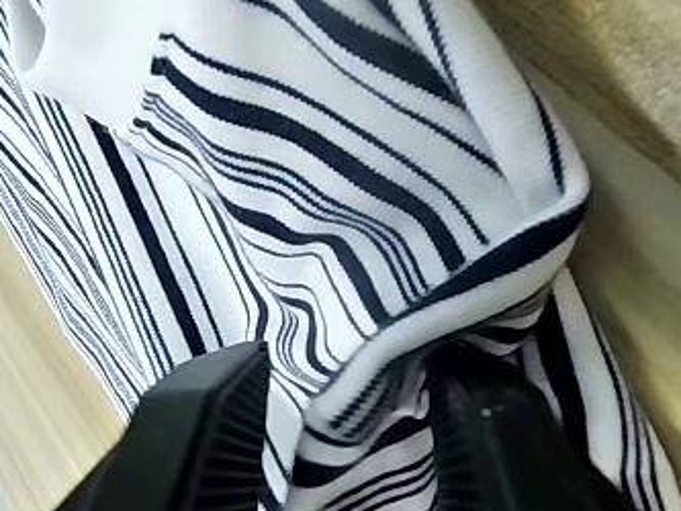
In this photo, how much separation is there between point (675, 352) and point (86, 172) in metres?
0.153

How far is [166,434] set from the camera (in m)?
0.067

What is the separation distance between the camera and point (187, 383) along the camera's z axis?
0.258 feet

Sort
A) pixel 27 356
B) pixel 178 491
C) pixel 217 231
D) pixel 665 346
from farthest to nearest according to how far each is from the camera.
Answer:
pixel 27 356, pixel 217 231, pixel 665 346, pixel 178 491

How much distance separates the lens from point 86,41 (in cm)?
12.3

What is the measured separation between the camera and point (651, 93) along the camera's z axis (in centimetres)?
7.5

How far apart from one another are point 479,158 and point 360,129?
0.017 m

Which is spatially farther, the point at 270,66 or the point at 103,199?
the point at 103,199

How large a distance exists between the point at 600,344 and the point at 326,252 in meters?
0.042

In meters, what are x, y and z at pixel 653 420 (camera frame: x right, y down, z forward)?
(0.045, 0.023, 0.084)

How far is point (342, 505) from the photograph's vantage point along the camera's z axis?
0.094 metres

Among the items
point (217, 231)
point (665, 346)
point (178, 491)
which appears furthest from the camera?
point (217, 231)

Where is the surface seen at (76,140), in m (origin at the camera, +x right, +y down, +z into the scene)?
(-0.070, -0.030, 0.174)

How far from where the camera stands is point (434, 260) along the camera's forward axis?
0.279 feet

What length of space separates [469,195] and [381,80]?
1.8 cm

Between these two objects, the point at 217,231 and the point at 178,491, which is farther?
the point at 217,231

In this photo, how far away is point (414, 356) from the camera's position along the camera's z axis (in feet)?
0.265

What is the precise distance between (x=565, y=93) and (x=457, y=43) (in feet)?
0.056

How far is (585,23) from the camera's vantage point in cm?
7.8

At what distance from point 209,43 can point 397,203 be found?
3.5 centimetres

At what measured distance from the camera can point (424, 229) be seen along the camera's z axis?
3.33 inches

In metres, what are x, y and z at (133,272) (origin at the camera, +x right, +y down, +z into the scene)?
(-0.057, 0.005, 0.174)
